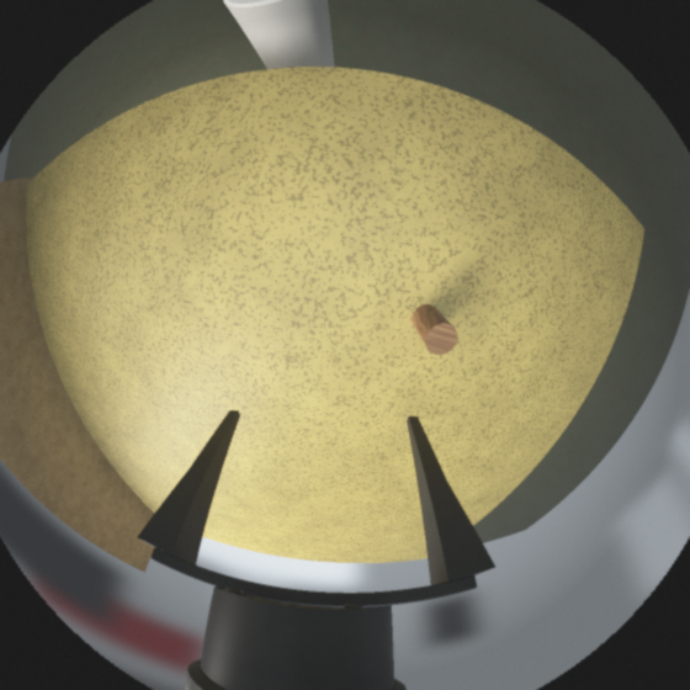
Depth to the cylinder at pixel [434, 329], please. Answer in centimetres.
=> about 15.0 cm
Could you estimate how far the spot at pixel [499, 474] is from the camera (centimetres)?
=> about 30.9 cm
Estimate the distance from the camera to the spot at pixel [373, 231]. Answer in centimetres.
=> about 15.8 cm
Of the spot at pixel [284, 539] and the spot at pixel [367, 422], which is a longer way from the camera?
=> the spot at pixel [284, 539]
